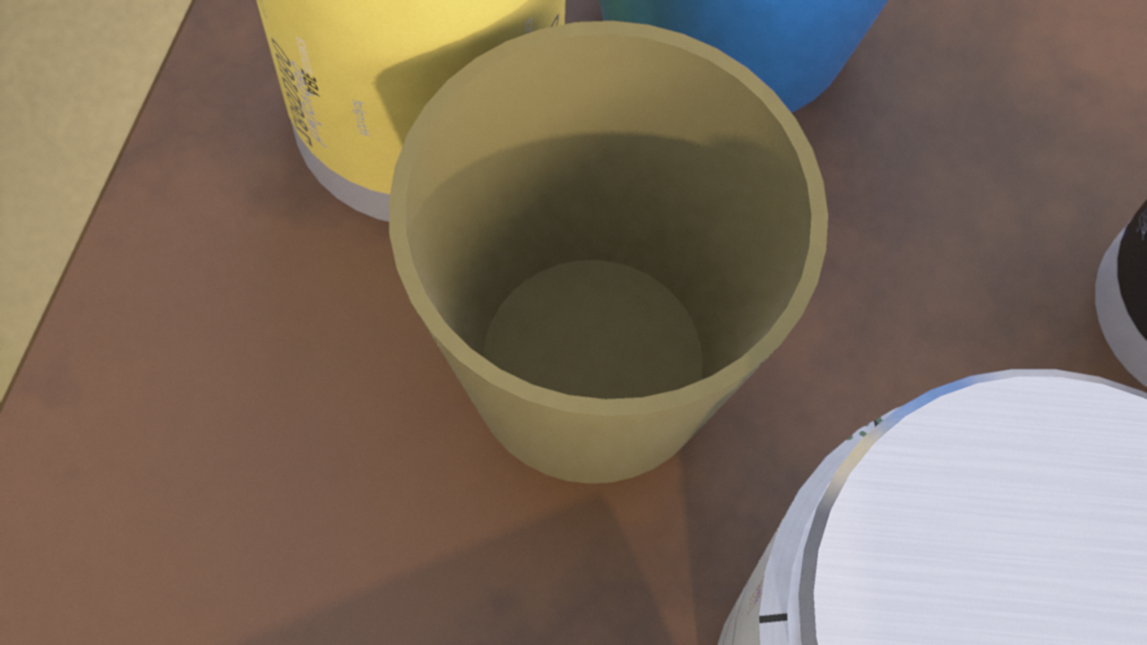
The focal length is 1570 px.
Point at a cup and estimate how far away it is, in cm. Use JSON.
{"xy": [606, 239], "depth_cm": 35.7}
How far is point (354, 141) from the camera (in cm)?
33.9
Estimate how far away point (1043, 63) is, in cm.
39.3
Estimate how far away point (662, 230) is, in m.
0.347
